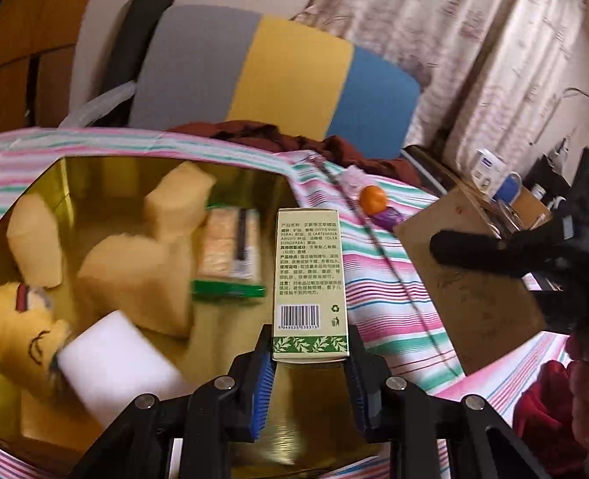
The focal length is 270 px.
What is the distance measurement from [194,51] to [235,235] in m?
0.869

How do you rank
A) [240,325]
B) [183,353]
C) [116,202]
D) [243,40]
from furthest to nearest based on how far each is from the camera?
[243,40]
[116,202]
[240,325]
[183,353]

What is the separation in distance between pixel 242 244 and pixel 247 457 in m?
0.165

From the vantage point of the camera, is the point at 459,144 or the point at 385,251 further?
the point at 459,144

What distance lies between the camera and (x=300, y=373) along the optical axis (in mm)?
172

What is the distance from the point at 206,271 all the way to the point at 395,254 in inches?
10.04

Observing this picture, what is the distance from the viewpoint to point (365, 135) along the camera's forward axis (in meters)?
1.014

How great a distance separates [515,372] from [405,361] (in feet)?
0.733

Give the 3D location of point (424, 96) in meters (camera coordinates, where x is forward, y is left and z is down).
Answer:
(1.086, -0.635, -0.731)

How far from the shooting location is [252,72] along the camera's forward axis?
80.0cm

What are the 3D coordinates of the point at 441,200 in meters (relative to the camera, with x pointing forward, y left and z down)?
(0.140, -0.086, -0.024)

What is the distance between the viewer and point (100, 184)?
0.775 ft

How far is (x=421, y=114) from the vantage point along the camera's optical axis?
1.183 metres

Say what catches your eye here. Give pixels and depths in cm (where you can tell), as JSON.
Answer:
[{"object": "brown board", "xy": [467, 279], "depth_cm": 11.7}, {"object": "white foam block", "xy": [120, 362]}, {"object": "gold tin", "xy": [54, 175]}, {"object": "green-edged packet", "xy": [228, 258], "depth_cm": 21.1}, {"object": "green leaf band", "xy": [310, 345]}, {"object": "blue mug", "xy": [509, 188], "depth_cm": 160.5}]

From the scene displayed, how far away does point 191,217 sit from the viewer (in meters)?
0.225

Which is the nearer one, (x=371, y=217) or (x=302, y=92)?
(x=371, y=217)

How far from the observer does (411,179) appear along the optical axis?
618 millimetres

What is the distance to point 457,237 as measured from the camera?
0.121 m
